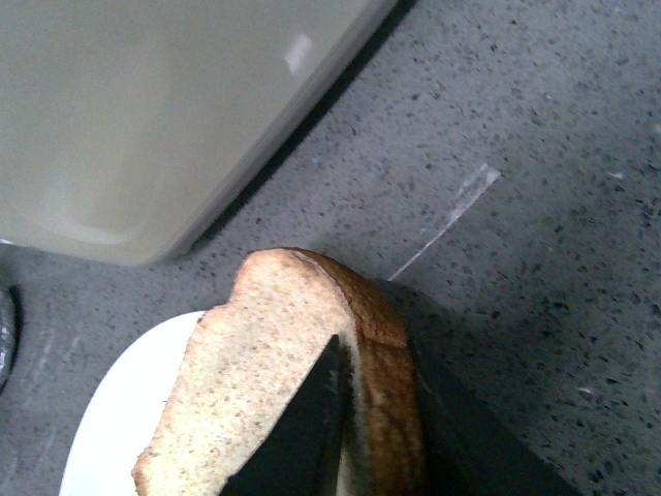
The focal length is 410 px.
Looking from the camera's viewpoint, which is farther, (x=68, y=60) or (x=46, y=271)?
(x=46, y=271)

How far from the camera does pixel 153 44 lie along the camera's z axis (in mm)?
117

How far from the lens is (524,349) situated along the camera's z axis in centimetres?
11.9

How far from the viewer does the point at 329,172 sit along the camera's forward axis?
0.169 m

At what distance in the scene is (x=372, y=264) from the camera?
150mm

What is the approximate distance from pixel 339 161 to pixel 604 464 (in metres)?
0.129

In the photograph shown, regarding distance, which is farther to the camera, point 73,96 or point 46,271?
point 46,271

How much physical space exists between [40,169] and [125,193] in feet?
0.088

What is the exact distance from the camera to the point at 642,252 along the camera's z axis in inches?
4.27

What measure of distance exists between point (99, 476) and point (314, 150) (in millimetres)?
188

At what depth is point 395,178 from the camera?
15.3 centimetres

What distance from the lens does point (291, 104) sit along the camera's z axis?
0.158 meters

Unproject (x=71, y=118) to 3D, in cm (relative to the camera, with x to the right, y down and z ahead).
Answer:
(-7.6, -4.0, 12.0)

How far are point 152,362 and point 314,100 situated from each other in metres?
0.136

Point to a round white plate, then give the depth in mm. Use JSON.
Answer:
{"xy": [109, 424], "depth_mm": 201}

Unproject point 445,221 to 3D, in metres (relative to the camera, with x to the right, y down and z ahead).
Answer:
(0.039, -0.011, 0.139)

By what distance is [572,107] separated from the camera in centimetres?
12.5

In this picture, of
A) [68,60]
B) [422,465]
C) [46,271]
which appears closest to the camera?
[422,465]

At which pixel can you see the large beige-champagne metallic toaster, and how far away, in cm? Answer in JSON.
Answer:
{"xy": [134, 114], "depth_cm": 12.8}
